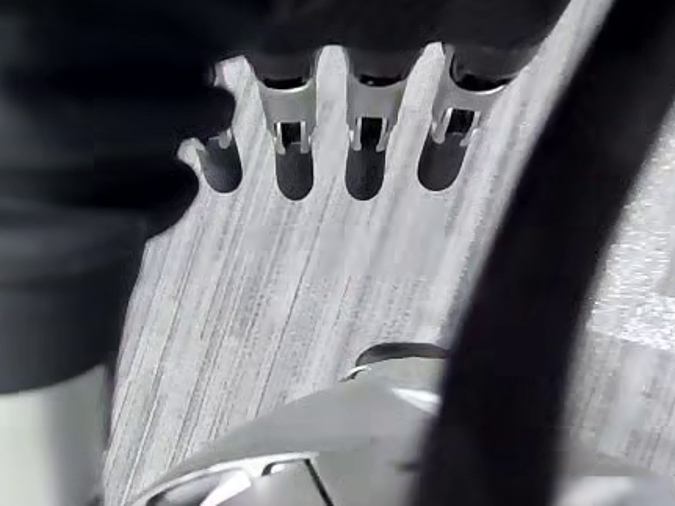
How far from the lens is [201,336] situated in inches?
30.00

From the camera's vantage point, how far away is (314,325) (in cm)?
72.5

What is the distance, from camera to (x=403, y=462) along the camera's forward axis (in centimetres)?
12.0

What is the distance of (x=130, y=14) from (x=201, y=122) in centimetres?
1.7

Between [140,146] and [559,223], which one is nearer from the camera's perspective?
[140,146]

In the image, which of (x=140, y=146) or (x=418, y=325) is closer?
(x=140, y=146)

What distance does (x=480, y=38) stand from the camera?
9.1cm

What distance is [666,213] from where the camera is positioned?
0.639m

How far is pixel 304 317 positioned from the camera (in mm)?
729

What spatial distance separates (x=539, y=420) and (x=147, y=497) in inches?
4.53

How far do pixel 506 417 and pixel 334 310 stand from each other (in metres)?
0.577

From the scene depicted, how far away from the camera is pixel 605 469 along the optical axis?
161 millimetres

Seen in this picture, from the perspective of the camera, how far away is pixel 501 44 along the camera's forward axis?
0.310 ft

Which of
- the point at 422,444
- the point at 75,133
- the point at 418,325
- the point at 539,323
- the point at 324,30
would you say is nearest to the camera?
the point at 75,133

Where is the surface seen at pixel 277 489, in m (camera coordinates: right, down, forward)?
(-0.014, 0.056, 0.109)

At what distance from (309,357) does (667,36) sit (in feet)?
2.004

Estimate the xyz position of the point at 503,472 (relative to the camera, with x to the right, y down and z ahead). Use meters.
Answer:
(0.032, 0.043, 0.097)

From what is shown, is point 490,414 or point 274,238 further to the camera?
point 274,238

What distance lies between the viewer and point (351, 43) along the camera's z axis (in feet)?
0.297

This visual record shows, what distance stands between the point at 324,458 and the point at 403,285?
59.1cm

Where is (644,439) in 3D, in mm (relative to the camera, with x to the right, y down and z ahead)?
(373, 229, 619)

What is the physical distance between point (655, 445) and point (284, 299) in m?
0.510

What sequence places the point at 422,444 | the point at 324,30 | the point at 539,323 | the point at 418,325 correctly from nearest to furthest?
the point at 324,30 < the point at 422,444 < the point at 539,323 < the point at 418,325
